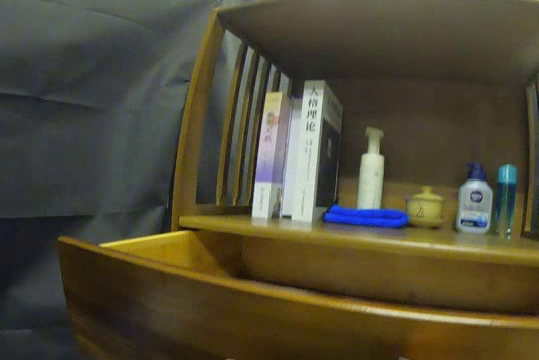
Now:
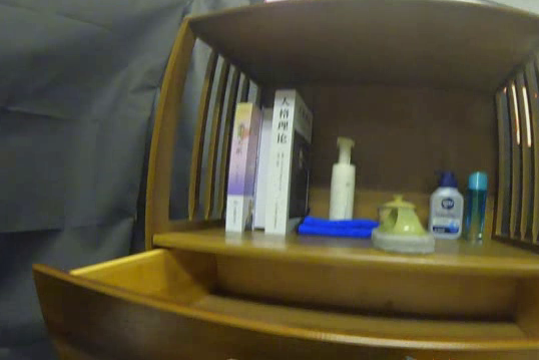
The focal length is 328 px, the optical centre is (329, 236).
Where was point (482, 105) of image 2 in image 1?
[512, 100]
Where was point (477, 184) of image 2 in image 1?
[506, 177]
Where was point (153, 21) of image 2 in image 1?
[186, 16]
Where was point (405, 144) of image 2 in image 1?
[435, 138]
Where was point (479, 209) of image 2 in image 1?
[508, 203]
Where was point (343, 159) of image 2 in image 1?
[371, 150]
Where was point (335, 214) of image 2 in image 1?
[362, 203]
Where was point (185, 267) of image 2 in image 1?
[211, 250]
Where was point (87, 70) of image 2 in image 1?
[120, 62]
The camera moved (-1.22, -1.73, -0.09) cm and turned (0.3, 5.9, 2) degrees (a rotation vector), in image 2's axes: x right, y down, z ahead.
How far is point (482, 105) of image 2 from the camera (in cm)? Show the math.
In image 1: (512, 100)
Lens distortion: too large to triangulate
Estimated depth ≈ 61.5 cm
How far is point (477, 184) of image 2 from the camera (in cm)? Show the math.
In image 1: (506, 177)
Lens distortion: too large to triangulate
Estimated depth ≈ 54.5 cm
